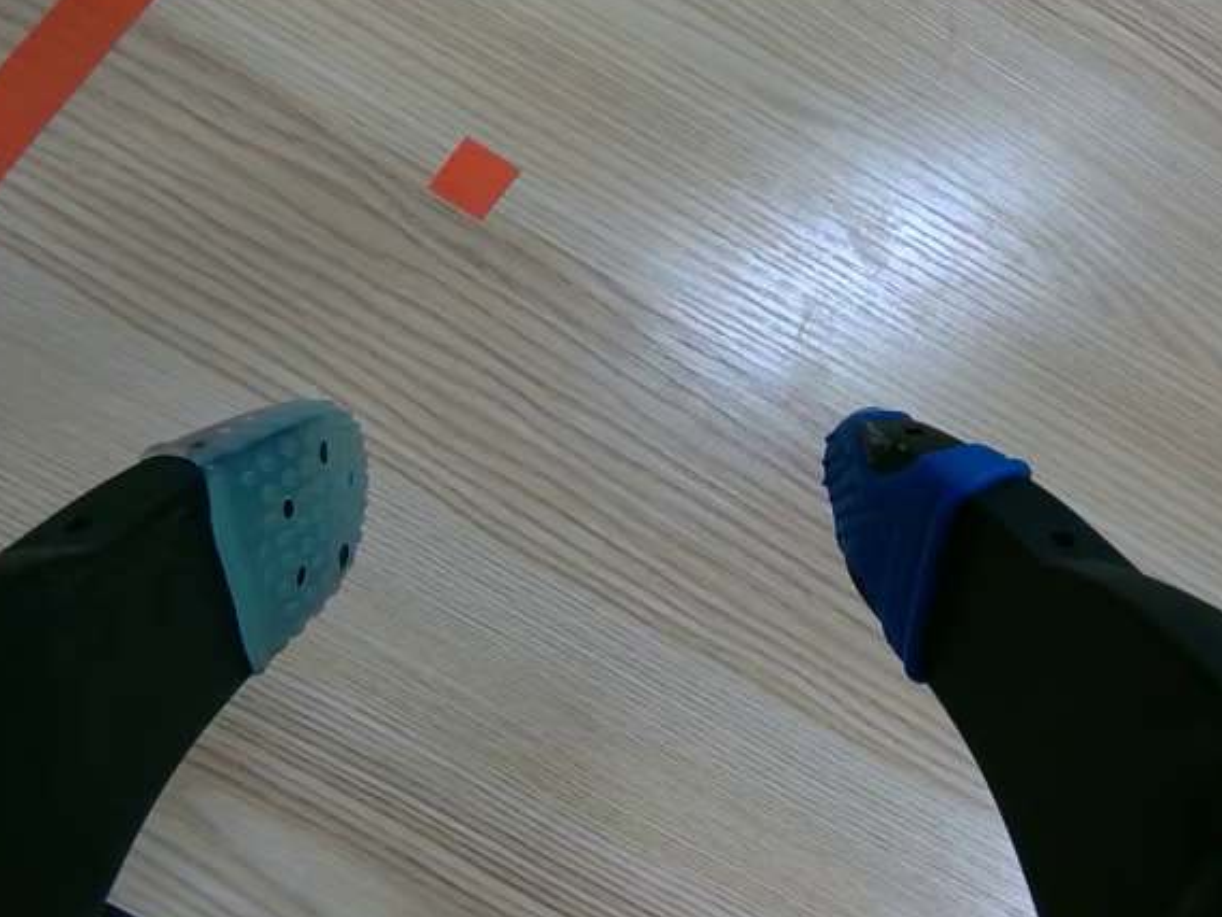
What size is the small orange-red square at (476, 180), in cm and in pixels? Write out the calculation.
Real size ~ 1.9 cm
Opposite edges: (447, 161), (501, 197)
Apparent size = sqrt((501 - 447)**2 + (197 - 161)**2) = 65 px
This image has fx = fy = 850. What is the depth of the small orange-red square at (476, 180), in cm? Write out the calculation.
Distance = focal length * real size / apparent size = 850 * 1.9 / 65 = 24.8 cm
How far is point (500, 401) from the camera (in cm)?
24.4
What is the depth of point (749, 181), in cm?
26.8
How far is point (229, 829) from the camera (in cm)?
21.2
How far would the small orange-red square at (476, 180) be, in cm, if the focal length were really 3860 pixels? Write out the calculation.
Distance = focal length * real size / apparent size = 3860 * 1.9 / 65 = 112.8 cm
